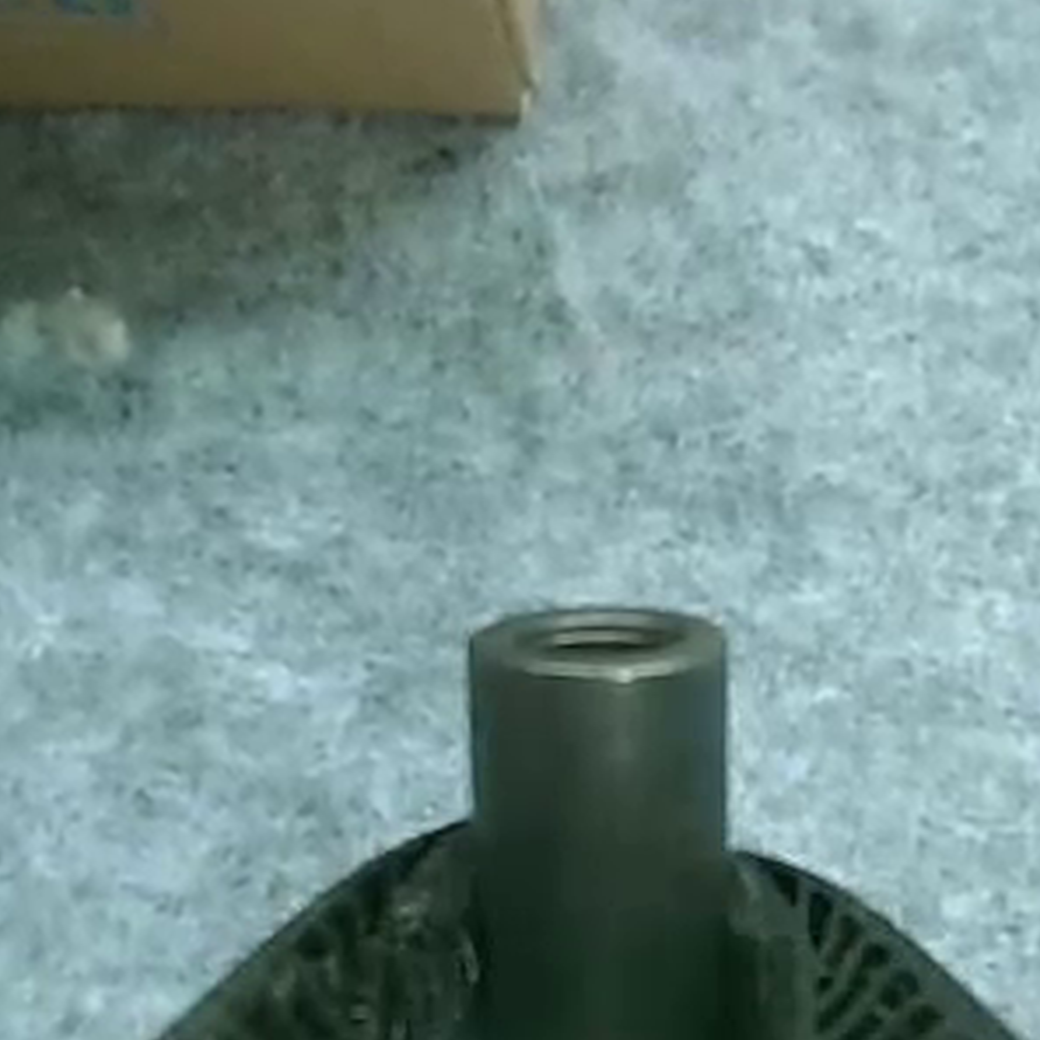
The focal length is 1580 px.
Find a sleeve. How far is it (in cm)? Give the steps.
Position in the image: (600, 852)
Edges: (474, 877), (733, 872)
Size in the image = sqrt((733 - 474)**2 + (877 - 872)**2) = 259 px
True size ~ 1.8 cm
Distance = focal length * true size / size in the image = 1580 * 1.8 / 259 = 11.0 cm
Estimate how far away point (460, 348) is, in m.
0.168
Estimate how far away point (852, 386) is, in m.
0.167
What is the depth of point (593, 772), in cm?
10.7
